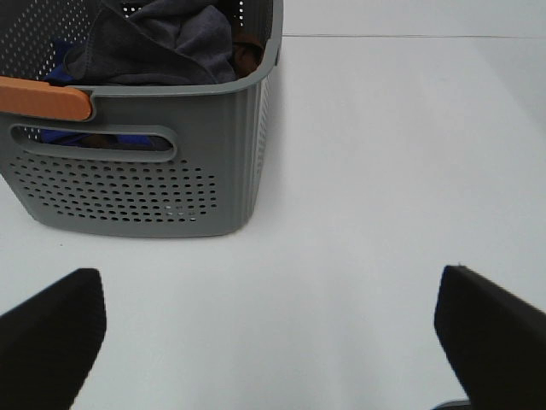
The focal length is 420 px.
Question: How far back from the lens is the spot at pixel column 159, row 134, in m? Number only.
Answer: 0.301

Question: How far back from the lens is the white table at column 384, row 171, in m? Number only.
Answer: 0.507

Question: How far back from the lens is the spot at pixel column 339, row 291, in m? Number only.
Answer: 0.398

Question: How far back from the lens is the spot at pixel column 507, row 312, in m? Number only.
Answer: 0.091

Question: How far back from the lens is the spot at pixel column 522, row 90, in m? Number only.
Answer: 0.636

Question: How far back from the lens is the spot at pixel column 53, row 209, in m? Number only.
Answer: 0.392

